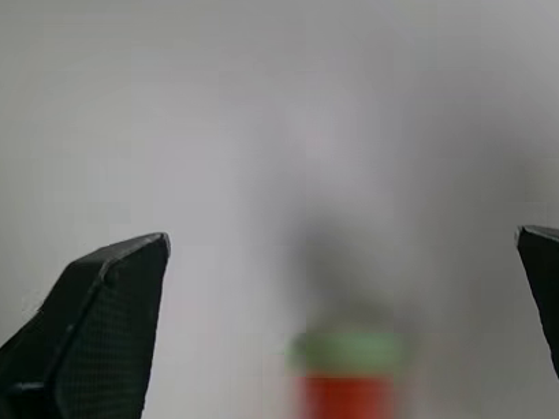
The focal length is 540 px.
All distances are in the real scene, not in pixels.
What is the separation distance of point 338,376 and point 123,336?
0.08 meters

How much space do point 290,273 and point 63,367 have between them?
4.41 inches

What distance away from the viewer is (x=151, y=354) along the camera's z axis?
9.1cm

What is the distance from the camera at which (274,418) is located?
0.499 feet

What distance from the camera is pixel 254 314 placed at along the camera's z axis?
0.16 meters

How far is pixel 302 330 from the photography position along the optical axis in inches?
6.42

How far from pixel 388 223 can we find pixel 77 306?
0.403 feet

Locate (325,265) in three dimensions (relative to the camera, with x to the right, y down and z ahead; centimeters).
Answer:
(1.5, 1.8, 17.1)

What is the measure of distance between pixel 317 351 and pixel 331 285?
0.02m

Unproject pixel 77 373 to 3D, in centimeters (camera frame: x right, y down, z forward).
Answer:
(-2.4, 2.0, 6.5)

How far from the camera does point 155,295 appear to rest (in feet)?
0.31

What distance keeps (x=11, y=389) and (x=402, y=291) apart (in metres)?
0.13

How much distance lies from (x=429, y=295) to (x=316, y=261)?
37 millimetres

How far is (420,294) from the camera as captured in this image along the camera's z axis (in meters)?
0.17

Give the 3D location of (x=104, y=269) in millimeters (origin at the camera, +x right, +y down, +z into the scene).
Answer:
(-24, 8, 75)

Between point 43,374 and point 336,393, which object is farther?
point 336,393

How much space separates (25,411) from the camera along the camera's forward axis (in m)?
0.06

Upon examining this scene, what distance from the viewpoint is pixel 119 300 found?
0.08 m

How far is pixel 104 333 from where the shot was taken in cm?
7.2

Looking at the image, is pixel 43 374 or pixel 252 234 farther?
pixel 252 234

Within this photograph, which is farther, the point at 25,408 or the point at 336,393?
the point at 336,393
